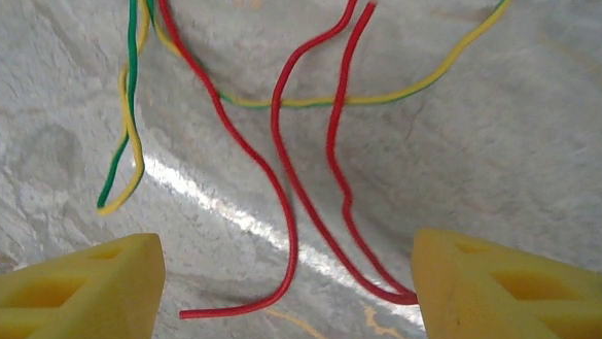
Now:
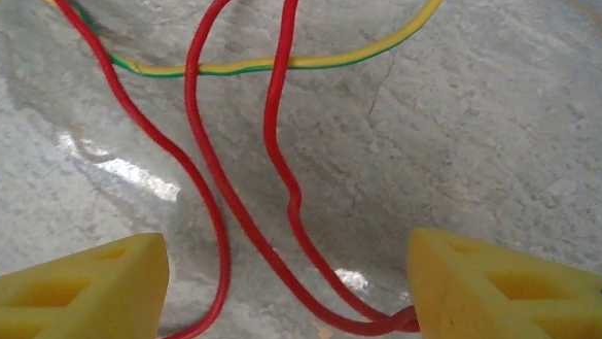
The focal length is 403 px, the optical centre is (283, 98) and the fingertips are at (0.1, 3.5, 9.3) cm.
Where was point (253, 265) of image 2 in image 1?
[315, 251]
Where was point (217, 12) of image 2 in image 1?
[294, 62]
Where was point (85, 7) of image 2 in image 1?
[199, 55]
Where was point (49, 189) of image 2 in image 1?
[167, 187]
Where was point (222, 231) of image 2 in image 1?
[292, 224]
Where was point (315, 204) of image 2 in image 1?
[364, 207]
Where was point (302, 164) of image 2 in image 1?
[354, 175]
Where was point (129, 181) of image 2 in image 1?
[224, 183]
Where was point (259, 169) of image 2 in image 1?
[321, 178]
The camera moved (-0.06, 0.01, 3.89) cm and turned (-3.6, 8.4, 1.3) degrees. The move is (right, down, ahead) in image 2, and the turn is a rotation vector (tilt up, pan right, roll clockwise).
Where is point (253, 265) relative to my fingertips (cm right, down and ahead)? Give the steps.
In image 1: (315, 251)
Lens distortion: small
Corrected for the turn = (315, 251) rotated by (3.6, -8.4, -1.3) degrees = (259, 222)
Parallax in y = 222 - 265 = -43 px
Pixels from centre = 222 - 98 = 124 px
Depth = (focal length * move down - pixels from centre * move ahead) / parallax = (403 * 0.01 - 124 * 3.89) / (-43) = (4.03 - 482.36) / (-43) = -478.33 / (-43) = 11.1 cm
Right of the camera = (x - centre x) * depth / focal length = (253 - 283) * 11.1 / 403 = -0.8 cm
Down from the camera = (y - centre y) * depth / focal length = (265 - 98) * 11.1 / 403 = 4.6 cm
From the fingertips = (right, down, depth) - fingertips = (-0.8, 4.6, 11.1) - (0.1, 3.5, 9.3) = (-0.9, 1.1, 1.8) cm
Between the fingers? maybe
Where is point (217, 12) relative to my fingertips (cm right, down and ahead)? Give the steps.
In image 1: (294, 62)
Lens distortion: small
Corrected for the turn = (294, 62) rotated by (3.6, -8.4, -1.3) degrees = (233, 36)
Parallax in y = 36 - 12 = 24 px
Pixels from centre = 36 - 98 = -62 px
Depth = (focal length * move down - pixels from centre * move ahead) / parallax = (403 * 0.01 - (-62) * 3.89) / 24 = (4.03 - (-241.18)) / 24 = 245.21 / 24 = 10.2 cm
Right of the camera = (x - centre x) * depth / focal length = (217 - 283) * 10.2 / 403 = -1.7 cm
Down from the camera = (y - centre y) * depth / focal length = (12 - 98) * 10.2 / 403 = -2.2 cm
From the fingertips = (right, down, depth) - fingertips = (-1.7, -2.2, 10.2) - (0.1, 3.5, 9.3) = (-1.8, -5.7, 0.9) cm
Between the fingers? no
